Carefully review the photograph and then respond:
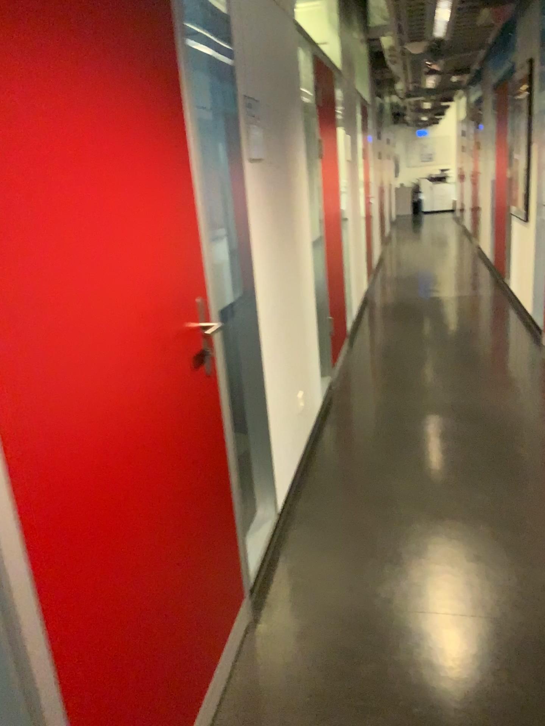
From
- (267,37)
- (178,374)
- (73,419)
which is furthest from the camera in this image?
(267,37)

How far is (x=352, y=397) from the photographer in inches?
156

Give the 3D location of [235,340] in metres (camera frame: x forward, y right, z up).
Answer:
(2.06, -0.12, 0.05)

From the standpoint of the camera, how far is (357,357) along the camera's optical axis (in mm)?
4812

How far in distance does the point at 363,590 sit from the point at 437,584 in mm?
263

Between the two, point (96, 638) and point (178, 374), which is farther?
point (178, 374)

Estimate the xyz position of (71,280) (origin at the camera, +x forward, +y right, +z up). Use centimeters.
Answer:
(104, -34, 13)

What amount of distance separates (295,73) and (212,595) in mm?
2408

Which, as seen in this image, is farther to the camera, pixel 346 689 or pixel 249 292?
pixel 249 292

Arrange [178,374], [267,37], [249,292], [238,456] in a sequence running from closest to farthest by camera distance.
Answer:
[178,374], [238,456], [249,292], [267,37]

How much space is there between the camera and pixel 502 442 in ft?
10.5

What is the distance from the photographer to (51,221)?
3.27 ft

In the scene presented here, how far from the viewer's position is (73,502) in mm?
1046

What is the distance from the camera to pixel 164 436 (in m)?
1.40

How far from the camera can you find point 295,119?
2955 mm

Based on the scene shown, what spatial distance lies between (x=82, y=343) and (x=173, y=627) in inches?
29.7

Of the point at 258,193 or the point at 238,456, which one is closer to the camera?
the point at 238,456

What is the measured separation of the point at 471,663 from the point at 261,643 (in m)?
0.64

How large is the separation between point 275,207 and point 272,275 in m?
0.30

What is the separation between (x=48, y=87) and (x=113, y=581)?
2.93ft

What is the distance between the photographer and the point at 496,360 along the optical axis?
441 centimetres

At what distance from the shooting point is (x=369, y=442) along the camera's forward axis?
3.31 m

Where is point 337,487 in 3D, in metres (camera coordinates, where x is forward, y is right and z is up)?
(2.87, 0.32, -0.63)
